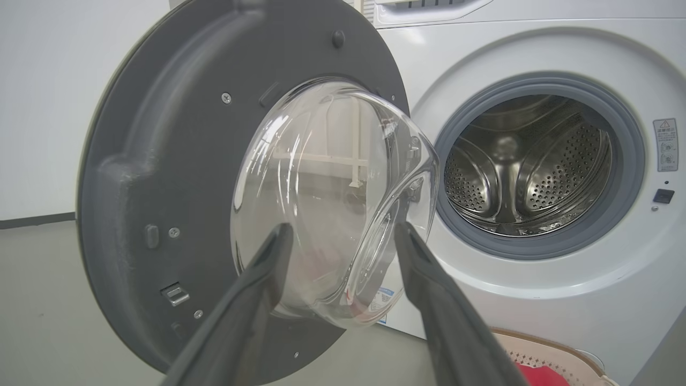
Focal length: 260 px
The 3D distance between the machine seen at (422, 61) and pixel (573, 307) comes to 56.1 cm.
Between pixel (624, 245) and pixel (552, 271), the distance is 12.3 cm.
Of pixel (174, 268) and the machine seen at (422, 61), the camera is farther from the machine seen at (422, 61).
Pixel (235, 219) is at a depth of 22.0 cm.
